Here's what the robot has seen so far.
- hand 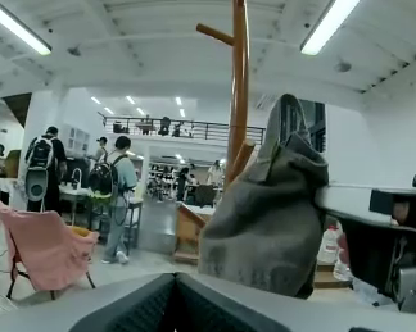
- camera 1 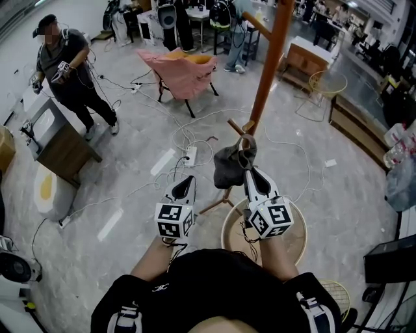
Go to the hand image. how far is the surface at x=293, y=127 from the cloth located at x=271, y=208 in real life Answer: Going straight from the cloth located at x=271, y=208 to the surface at x=293, y=127 covers 0.09 meters.
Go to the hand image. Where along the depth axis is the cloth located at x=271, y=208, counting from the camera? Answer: The distance between the lens and the cloth located at x=271, y=208 is 0.19 meters.
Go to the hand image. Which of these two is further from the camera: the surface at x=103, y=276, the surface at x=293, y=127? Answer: Between the surface at x=293, y=127 and the surface at x=103, y=276, the one that lies farther from the camera is the surface at x=103, y=276.
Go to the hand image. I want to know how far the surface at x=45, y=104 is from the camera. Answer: The scene depth at the surface at x=45, y=104 is 3.59 meters.
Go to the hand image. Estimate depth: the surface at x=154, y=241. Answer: The surface at x=154, y=241 appears at a camera distance of 3.08 meters.
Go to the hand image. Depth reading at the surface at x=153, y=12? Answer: The photo places the surface at x=153, y=12 at a depth of 2.19 meters.
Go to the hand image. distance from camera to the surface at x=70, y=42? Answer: The surface at x=70, y=42 lies at roughly 2.57 meters from the camera.
